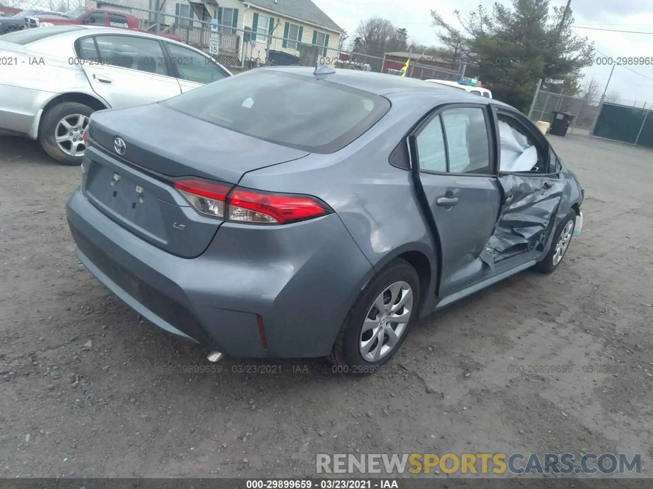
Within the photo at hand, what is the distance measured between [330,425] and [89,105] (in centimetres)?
504

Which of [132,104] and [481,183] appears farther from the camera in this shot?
[132,104]

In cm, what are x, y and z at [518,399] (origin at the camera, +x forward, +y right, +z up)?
(313, 116, -94)

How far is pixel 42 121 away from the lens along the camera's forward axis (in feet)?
18.4

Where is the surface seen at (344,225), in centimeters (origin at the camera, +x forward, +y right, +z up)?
(244, 9, 9)

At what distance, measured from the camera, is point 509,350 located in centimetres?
368

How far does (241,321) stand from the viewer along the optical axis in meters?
2.31

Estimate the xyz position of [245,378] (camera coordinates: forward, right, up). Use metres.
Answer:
(2.88, -0.45, -0.75)

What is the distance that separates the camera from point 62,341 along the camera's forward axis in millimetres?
2928

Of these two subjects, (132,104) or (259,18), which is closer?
(132,104)

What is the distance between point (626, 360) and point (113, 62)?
20.2 feet

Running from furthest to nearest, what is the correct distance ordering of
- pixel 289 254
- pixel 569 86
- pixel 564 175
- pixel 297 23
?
pixel 297 23, pixel 569 86, pixel 564 175, pixel 289 254

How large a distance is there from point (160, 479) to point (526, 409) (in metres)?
2.07

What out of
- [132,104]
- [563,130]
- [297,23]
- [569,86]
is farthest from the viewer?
[297,23]

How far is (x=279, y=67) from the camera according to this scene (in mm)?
3774

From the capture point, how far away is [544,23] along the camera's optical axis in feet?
97.8

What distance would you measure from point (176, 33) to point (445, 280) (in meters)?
24.1

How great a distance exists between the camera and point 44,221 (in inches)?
174

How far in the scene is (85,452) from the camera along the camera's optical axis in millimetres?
2247

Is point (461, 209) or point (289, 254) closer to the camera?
point (289, 254)

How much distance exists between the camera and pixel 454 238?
3189 millimetres

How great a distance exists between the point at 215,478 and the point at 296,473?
14.2 inches

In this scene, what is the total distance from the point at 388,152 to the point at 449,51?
3544 centimetres
